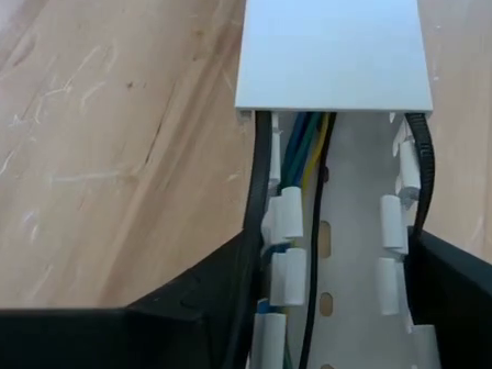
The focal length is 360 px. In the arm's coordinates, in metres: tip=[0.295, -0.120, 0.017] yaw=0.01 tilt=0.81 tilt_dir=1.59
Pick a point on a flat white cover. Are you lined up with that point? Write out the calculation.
Flat white cover: pixel (332, 42)
Where the gripper would land, going straight down: (315, 265)
Offset right in the picture ≈ 0.004 m
Offset up in the picture ≈ 0.053 m
Picture right, in the arm's axes = (cos(yaw), sin(yaw)) = (cos(0.01), sin(0.01)) = (1.000, 0.010)
Picture up, in the arm's axes = (-sin(yaw), cos(yaw)) = (-0.010, 1.000)
Move = offset right · picture right + offset up · picture up = 0.004 · (1.000, 0.010) + 0.053 · (-0.010, 1.000) = (0.003, 0.053) m
Goal = tip + move = (0.295, -0.120) + (0.003, 0.053) = (0.298, -0.067) m
Length of the move = √(0.003² + 0.053²) = 0.053 m
Lined up (within 0.02 m)? 0.053 ≥ 0.02, so no
